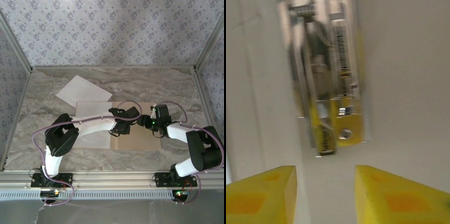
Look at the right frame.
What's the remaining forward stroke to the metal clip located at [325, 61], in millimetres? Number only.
47
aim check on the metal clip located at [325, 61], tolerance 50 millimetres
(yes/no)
Yes
